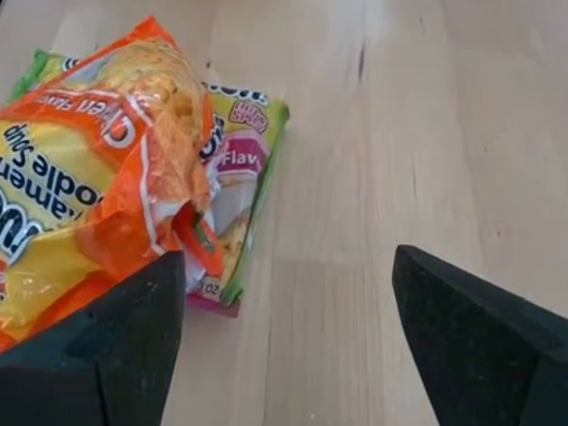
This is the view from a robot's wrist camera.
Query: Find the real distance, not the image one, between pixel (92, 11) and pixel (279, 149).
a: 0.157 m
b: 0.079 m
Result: a
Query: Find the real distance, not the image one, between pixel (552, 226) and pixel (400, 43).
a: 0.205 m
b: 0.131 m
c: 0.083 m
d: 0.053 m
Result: b
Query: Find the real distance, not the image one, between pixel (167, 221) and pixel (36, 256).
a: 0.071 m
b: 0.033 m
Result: b
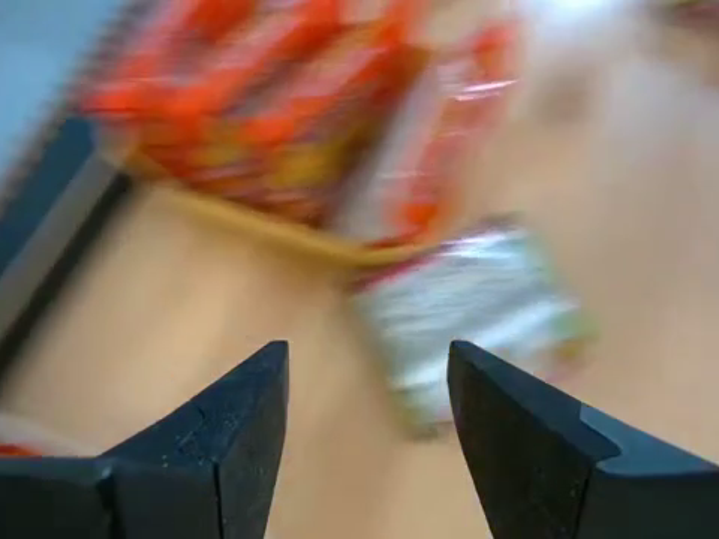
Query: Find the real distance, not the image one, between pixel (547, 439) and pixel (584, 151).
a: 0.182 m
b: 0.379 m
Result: b
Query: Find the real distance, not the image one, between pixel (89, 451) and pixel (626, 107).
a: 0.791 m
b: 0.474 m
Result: b
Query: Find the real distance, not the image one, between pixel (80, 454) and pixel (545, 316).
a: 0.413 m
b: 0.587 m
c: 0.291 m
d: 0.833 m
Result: c
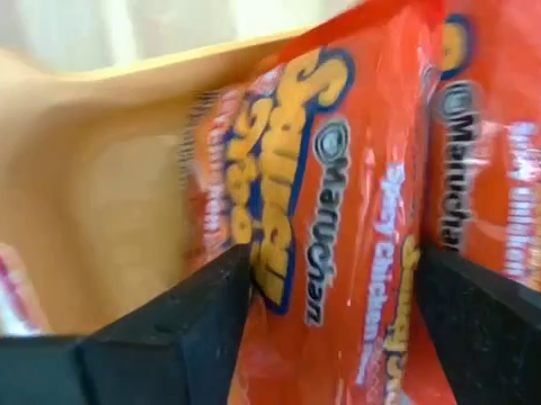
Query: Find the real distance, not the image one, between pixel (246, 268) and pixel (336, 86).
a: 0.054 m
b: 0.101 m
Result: a
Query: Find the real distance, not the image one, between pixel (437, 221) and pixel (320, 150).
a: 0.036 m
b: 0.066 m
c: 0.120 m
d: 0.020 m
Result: a
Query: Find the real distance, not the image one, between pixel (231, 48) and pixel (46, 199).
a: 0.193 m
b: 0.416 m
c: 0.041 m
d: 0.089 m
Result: d
